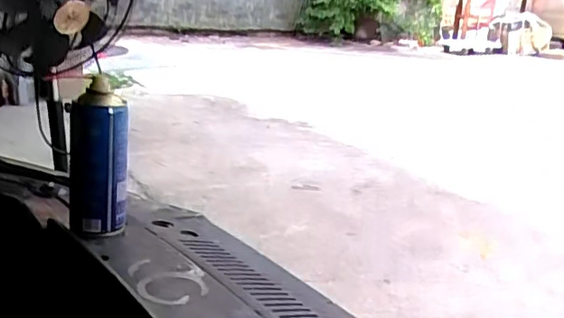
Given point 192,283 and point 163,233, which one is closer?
point 192,283

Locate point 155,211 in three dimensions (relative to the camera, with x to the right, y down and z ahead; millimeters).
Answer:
(-181, 76, 796)

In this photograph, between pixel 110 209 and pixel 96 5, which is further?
pixel 96 5

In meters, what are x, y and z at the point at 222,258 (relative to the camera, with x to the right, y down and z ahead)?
(-0.072, 0.121, 0.671)

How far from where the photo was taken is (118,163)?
0.644 meters

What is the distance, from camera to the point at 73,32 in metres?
1.583

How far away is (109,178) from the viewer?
2.064 ft

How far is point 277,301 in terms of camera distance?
57.8cm

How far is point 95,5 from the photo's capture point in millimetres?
1680

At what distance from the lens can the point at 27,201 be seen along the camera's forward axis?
0.716 m

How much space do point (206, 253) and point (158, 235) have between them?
0.213ft

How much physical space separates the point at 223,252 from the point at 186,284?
5.50 inches

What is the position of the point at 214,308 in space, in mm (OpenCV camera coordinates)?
(-63, 139, 516)

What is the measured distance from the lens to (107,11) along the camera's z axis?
1654mm

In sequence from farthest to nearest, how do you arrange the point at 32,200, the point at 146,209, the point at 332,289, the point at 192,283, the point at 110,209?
the point at 332,289
the point at 146,209
the point at 32,200
the point at 110,209
the point at 192,283

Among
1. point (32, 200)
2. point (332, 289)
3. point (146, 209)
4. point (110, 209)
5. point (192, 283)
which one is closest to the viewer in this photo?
point (192, 283)

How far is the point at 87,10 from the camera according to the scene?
5.040ft

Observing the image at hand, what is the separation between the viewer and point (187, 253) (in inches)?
25.38

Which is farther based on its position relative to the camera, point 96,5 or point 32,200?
point 96,5

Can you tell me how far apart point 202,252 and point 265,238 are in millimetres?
1869

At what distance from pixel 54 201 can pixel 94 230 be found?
0.125 m

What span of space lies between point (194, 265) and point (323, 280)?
1.601m

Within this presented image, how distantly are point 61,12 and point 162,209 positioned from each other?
94.6cm
